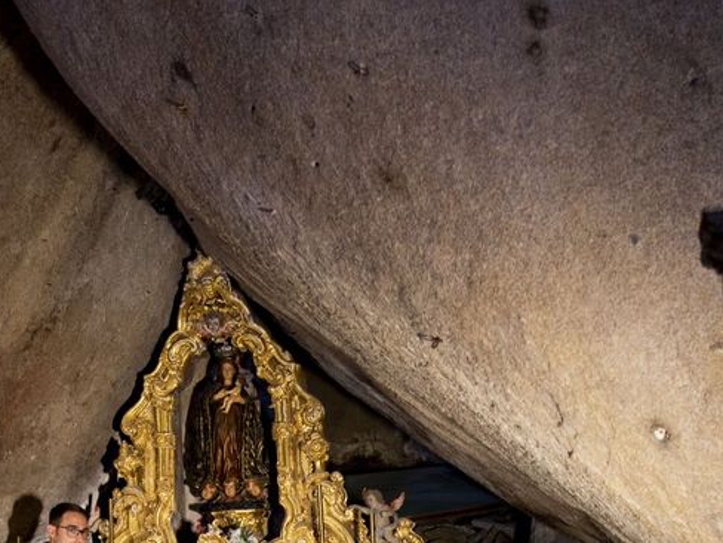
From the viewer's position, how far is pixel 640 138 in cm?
294

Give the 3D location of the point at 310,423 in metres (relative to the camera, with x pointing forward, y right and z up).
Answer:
(5.57, -0.22, -0.67)

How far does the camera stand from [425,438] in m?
5.80

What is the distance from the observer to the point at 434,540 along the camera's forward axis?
6.30 metres

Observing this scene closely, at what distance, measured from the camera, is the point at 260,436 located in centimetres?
572

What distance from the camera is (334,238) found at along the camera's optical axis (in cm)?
379

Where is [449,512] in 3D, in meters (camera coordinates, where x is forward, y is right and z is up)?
(6.25, 0.43, -1.19)

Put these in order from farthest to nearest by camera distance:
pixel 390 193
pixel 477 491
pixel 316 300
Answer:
pixel 477 491 → pixel 316 300 → pixel 390 193

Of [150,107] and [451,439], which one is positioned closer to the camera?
[150,107]

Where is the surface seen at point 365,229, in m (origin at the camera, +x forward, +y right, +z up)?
(3.66, 0.01, 0.12)

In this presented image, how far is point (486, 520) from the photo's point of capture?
6.33m

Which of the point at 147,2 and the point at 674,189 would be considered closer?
the point at 674,189

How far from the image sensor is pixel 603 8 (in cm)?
290

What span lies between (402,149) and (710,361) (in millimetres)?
971

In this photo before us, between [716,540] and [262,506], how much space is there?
2784 mm

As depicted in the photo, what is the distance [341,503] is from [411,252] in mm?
2211

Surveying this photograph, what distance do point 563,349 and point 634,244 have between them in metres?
0.39

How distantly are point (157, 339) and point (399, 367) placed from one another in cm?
220

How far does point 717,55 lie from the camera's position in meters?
2.82

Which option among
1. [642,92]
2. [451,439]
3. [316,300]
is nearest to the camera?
[642,92]

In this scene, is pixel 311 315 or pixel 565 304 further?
pixel 311 315

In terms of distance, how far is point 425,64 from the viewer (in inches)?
126

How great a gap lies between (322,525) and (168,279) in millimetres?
1371
